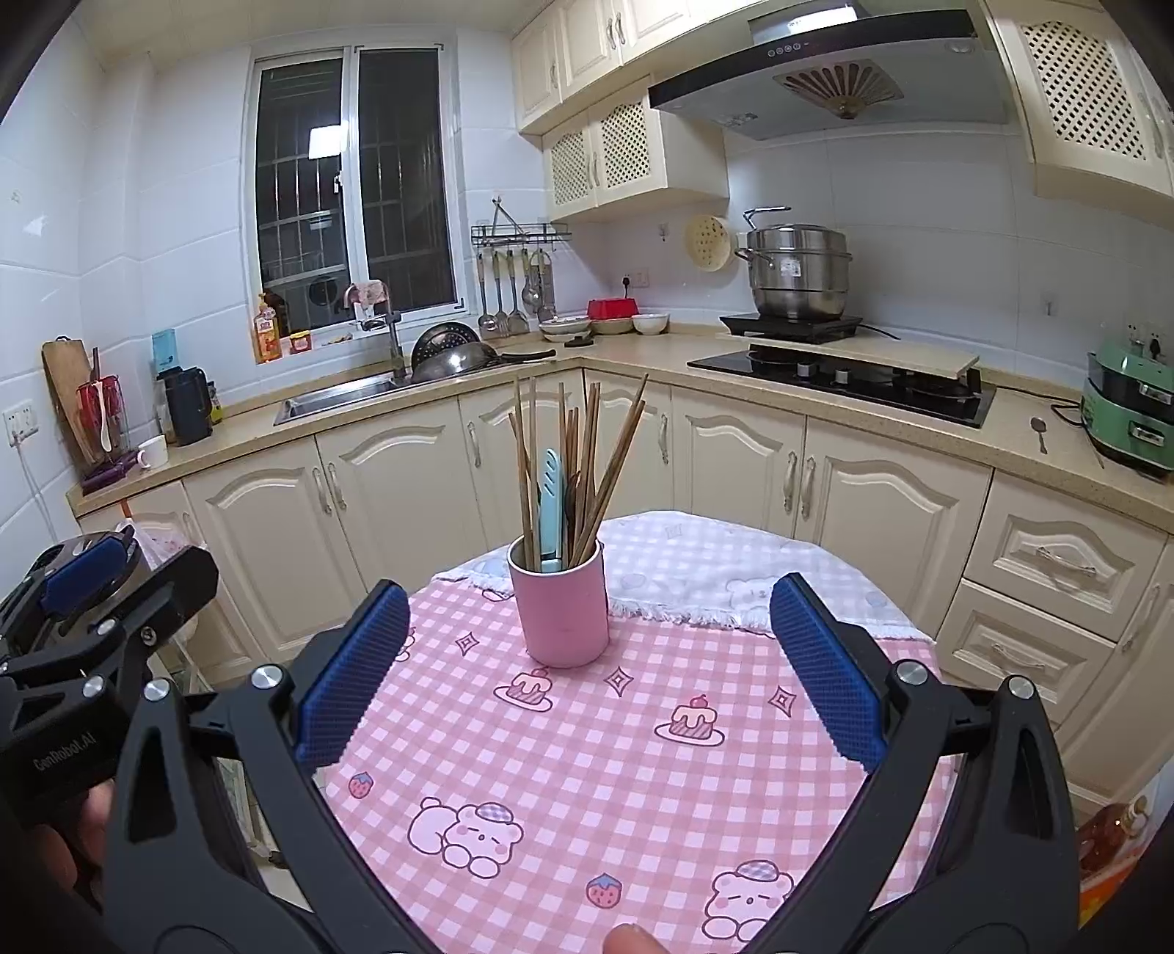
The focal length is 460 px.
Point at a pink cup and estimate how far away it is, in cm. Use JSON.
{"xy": [560, 607], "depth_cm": 35.7}
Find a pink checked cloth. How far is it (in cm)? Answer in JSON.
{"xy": [532, 809], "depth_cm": 24.5}
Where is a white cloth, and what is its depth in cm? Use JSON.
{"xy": [682, 568], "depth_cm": 50.7}
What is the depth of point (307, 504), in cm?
106.6
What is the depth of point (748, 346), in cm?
136.5
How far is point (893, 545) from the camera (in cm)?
73.1
